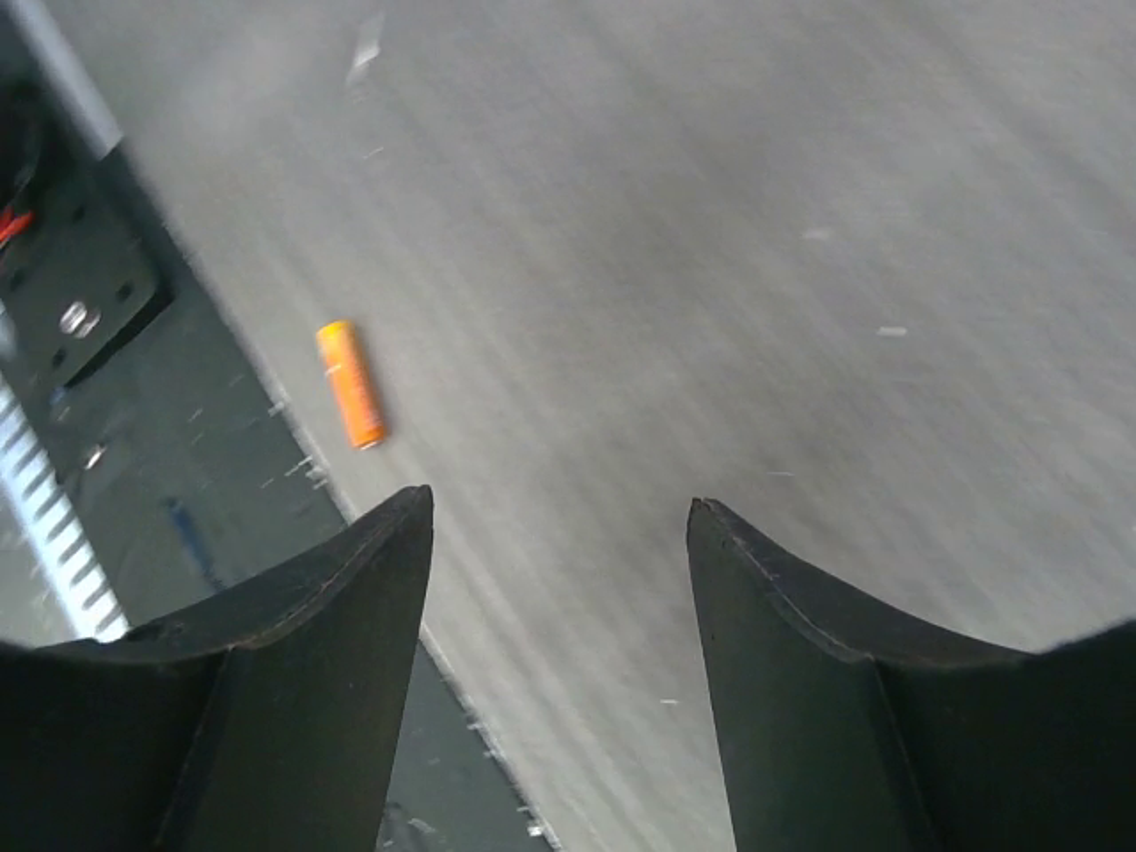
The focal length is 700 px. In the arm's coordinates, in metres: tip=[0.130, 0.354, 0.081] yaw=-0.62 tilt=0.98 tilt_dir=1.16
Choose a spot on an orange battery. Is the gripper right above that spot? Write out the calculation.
Orange battery: pixel (357, 398)
Where the gripper would land: (625, 499)
Error right in the picture ≈ -0.089 m
Error up in the picture ≈ 0.032 m
Picture right, in the arm's axes = (cos(yaw), sin(yaw)) = (cos(-0.62), sin(-0.62)) = (0.814, -0.581)
Picture up, in the arm's axes = (-sin(yaw), cos(yaw)) = (0.581, 0.814)
Move = error right × picture right + error up × picture up = -0.089 × (0.814, -0.581) + 0.032 × (0.581, 0.814) = (-0.054, 0.078) m
New position = tip + move = (0.130, 0.354) + (-0.054, 0.078) = (0.076, 0.432) m
Length of the move = √((-0.054)² + 0.078²) = 0.095 m
Lined up (within 0.02 m)? 0.095 ≥ 0.02, so no
